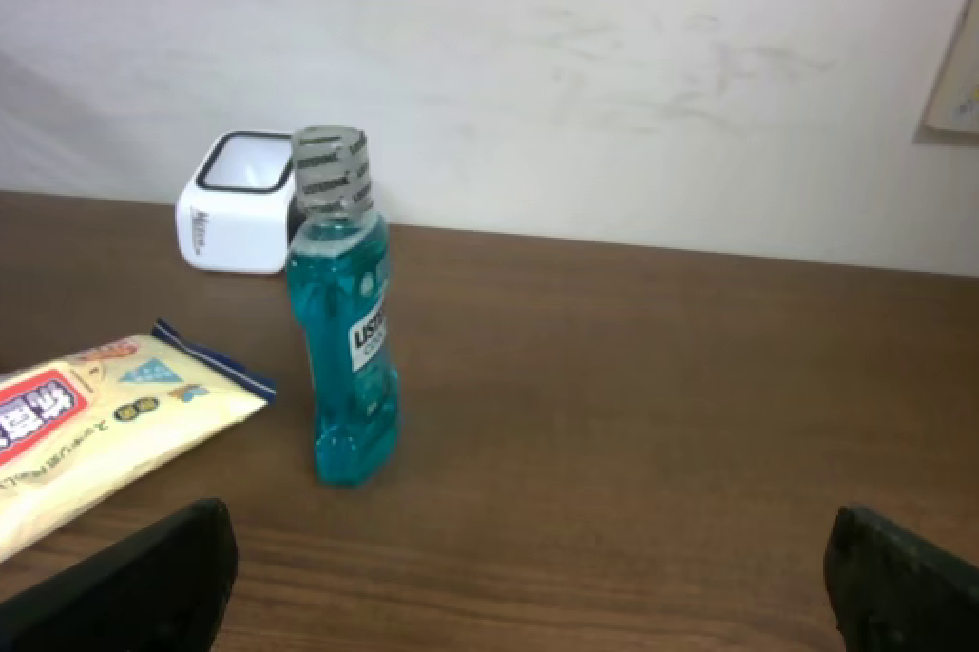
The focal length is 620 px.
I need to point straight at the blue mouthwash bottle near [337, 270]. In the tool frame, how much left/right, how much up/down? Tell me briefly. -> Go 3.3 in to the left and 1.0 in down.
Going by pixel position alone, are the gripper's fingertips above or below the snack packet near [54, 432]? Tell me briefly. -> In the photo, the gripper's fingertips are below the snack packet near [54, 432].
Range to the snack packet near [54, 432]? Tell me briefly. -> It's 11.5 in away.
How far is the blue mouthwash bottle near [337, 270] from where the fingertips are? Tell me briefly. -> 7.7 in.
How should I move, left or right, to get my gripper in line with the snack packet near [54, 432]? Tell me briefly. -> Easy: left.
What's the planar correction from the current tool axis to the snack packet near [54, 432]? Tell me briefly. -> Go 9.0 in to the left and 4.1 in down.
